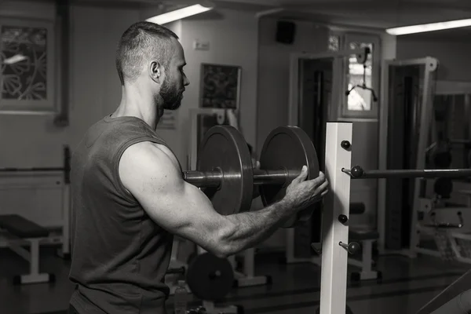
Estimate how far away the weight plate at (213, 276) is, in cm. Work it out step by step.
Opposite edges: (209, 252), (209, 300)
Actual size: about 28.2 cm
Size in the image = 300 - 252 = 48 px
Focal length: about 610 px
Depth = focal length * actual size / size in the image = 610 * 28.2 / 48 = 358.4 cm
